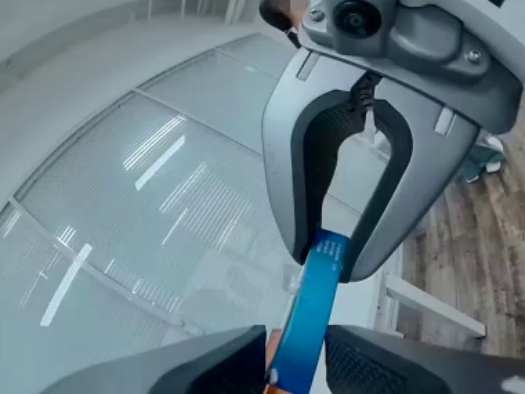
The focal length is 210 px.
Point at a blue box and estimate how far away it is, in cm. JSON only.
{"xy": [301, 321], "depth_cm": 9.7}
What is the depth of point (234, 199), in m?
1.150
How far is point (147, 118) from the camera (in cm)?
110.7
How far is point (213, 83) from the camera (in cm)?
148.5
